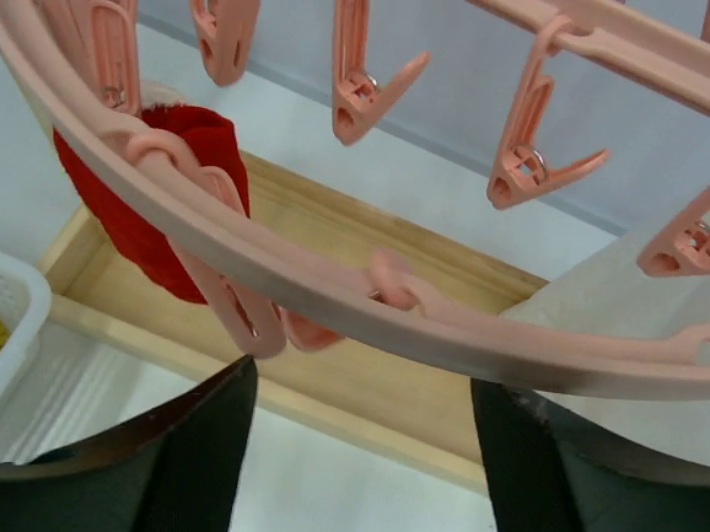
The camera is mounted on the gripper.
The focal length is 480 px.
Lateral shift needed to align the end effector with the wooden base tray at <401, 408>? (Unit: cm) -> Roughly 3.1 cm to the right.
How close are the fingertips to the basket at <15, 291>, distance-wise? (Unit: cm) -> The gap is 37.1 cm.
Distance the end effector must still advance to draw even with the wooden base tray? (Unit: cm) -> Close to 15.1 cm.
